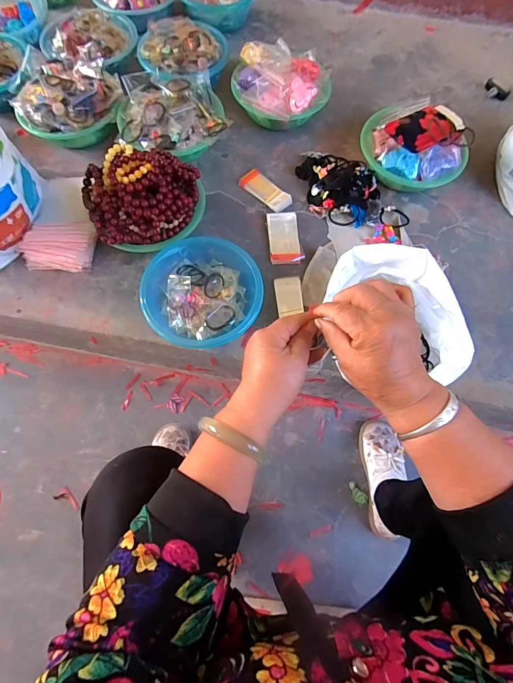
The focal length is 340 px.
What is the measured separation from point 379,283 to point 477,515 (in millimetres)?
210

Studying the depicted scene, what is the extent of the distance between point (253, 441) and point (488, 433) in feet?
0.667

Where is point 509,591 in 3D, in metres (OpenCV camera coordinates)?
(0.201, 0.199, 0.273)

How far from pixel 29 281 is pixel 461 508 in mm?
826

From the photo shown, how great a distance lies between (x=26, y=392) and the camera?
0.831 m

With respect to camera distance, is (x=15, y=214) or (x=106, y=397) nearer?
(x=15, y=214)

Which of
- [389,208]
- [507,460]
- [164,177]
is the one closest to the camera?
[507,460]

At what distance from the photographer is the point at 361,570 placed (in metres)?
0.729

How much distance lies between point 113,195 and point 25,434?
1.905 feet

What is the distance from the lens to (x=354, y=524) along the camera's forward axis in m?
0.754

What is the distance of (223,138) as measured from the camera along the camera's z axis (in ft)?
2.853

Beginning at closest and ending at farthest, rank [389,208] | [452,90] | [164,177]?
[164,177] → [389,208] → [452,90]

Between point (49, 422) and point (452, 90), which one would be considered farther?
point (452, 90)

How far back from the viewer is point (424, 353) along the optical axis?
676 millimetres

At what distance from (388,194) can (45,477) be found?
1.041 metres

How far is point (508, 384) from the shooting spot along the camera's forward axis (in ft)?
2.216

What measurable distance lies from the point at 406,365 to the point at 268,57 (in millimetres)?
923

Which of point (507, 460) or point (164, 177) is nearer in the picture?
point (507, 460)

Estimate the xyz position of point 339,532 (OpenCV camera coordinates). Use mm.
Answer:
(181, 416, 749)

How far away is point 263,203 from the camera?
798 mm

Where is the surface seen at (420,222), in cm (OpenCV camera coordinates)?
(38.7, -28.1, 81.0)

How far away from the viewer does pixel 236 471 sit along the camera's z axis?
0.292 metres

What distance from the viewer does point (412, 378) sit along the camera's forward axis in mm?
297
